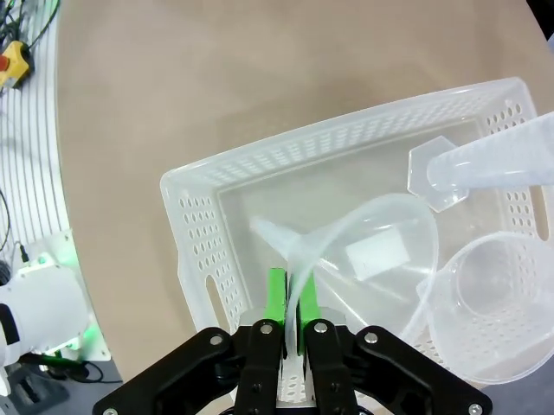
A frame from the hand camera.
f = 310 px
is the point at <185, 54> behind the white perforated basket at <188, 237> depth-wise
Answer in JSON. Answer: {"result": true}
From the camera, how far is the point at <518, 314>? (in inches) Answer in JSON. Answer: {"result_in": 8.6}
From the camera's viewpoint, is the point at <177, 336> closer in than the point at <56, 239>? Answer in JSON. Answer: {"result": true}
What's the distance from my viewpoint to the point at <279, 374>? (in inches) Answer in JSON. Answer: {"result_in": 3.2}
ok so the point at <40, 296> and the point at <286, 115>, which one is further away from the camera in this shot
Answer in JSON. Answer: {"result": "point at <40, 296>"}
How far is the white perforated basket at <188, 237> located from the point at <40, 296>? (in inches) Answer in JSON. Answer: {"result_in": 14.1}
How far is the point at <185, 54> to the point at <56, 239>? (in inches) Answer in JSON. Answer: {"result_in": 15.7}
